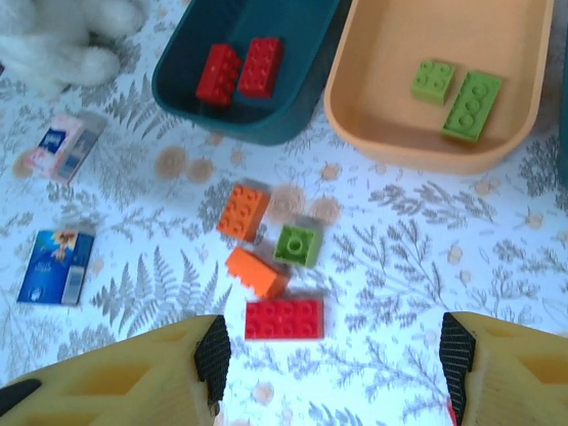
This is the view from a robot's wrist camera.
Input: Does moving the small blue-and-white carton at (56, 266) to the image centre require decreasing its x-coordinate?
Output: No.
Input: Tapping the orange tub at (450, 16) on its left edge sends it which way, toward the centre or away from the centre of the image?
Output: Away from the centre.
